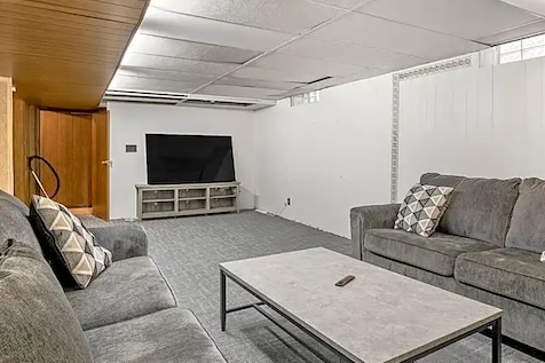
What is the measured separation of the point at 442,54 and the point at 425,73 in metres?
0.40

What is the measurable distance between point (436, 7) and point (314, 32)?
952 millimetres

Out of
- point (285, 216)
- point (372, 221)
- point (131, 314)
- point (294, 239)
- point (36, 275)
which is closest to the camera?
point (36, 275)

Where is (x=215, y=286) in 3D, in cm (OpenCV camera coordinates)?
(-47, 89, 343)

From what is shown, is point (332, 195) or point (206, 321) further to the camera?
point (332, 195)

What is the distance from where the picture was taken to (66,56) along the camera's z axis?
3034 mm

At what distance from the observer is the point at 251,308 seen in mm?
2921

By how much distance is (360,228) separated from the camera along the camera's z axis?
11.4ft

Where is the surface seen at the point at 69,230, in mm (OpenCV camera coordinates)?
(-1082, 260, 2220)

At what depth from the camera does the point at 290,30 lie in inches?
117

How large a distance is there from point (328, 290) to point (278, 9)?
5.90ft

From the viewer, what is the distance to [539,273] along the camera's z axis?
6.77 feet

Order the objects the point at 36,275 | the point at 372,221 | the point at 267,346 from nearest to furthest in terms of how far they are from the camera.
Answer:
the point at 36,275
the point at 267,346
the point at 372,221

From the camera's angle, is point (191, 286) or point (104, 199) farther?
point (104, 199)

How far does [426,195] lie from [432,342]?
202 centimetres

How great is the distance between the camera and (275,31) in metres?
2.99

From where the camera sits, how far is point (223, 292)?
8.51ft

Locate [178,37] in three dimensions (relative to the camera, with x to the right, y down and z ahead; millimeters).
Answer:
(-753, -1164, 3168)

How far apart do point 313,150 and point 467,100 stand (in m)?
2.78

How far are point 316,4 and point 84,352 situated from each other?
7.28 ft

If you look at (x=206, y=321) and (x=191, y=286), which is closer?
(x=206, y=321)

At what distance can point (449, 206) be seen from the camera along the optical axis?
3239 mm

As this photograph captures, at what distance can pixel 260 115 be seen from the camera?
307 inches
